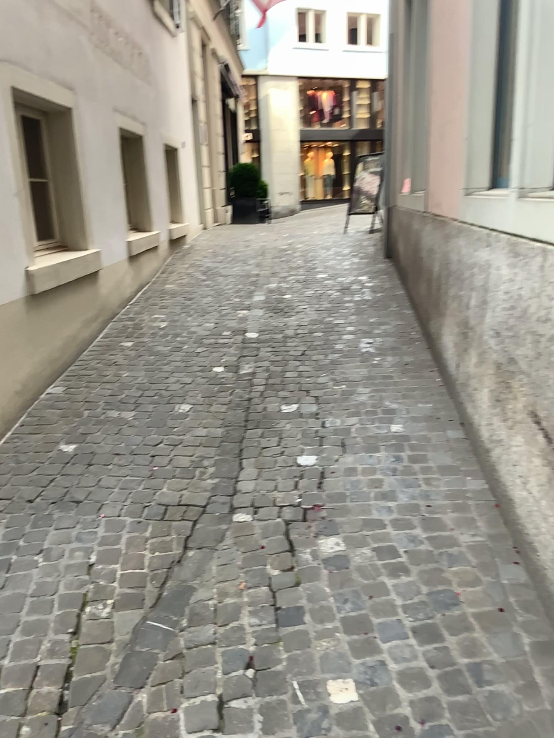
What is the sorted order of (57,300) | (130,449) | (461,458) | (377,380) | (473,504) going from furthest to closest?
(57,300), (377,380), (130,449), (461,458), (473,504)

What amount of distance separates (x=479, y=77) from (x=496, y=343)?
1.72m

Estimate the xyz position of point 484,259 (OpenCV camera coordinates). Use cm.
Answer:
(91, -44, 267)

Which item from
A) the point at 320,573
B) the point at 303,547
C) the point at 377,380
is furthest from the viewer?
the point at 377,380

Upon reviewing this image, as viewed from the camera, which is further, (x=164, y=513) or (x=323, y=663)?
(x=164, y=513)

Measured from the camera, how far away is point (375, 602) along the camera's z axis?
6.80ft

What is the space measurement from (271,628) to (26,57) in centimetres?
391

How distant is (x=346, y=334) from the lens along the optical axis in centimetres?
488

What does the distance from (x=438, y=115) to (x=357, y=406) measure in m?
1.97

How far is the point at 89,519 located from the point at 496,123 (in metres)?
2.81

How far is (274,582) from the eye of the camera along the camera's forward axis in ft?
7.30

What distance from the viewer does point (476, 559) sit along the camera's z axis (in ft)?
7.35

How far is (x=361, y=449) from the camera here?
10.2 feet

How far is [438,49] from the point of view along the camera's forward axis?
386cm

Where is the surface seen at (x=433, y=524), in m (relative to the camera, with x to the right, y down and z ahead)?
(0.63, 0.66, 2.46)

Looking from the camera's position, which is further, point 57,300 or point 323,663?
point 57,300

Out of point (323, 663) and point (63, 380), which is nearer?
point (323, 663)

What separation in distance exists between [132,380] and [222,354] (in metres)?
0.74

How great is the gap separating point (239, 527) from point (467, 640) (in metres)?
1.02

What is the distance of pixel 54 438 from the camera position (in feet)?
11.0

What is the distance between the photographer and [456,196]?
363 centimetres

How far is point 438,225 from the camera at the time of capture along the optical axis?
3926 mm

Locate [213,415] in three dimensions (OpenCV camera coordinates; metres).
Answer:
(-0.37, 0.32, 3.61)
